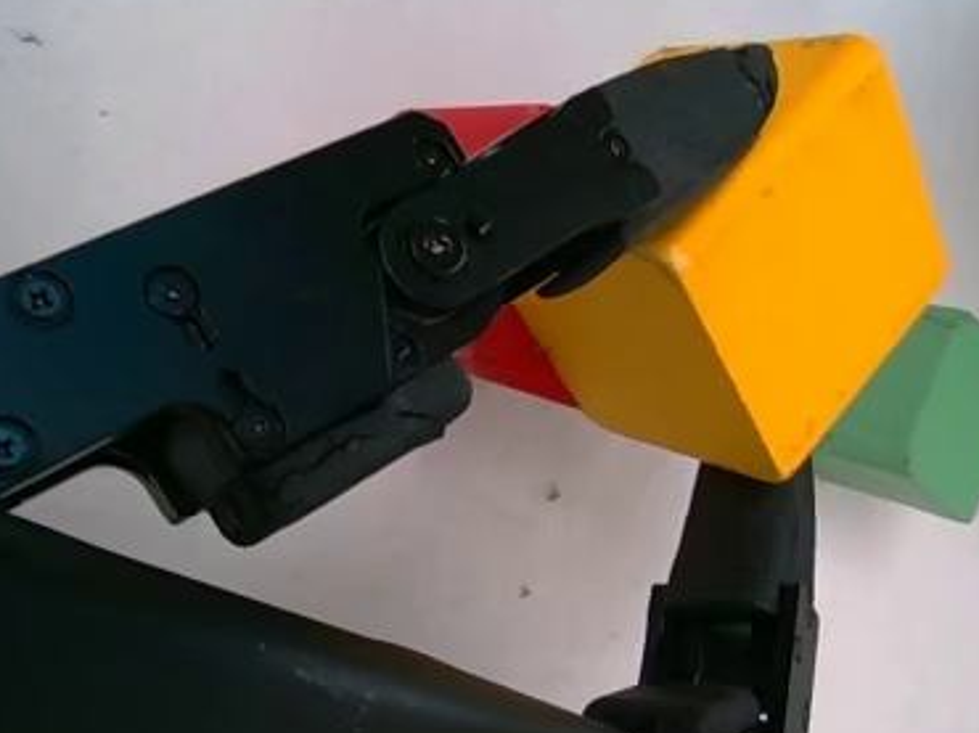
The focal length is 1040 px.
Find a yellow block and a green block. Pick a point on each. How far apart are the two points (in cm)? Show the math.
Yellow block: at (726, 342), depth ≈ 13.2 cm
Green block: at (924, 432), depth ≈ 24.8 cm
Gap in the image plane ≈ 6.6 cm
Depth gap = 24.8 − 13.2 = 11.6 cm
Straight-line distance = √(gap in the image plane² + depth gap²) = √(6.6² + 11.6²) = 13.3 cm
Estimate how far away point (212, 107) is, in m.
0.181
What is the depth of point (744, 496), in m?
0.143
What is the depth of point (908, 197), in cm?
14.8
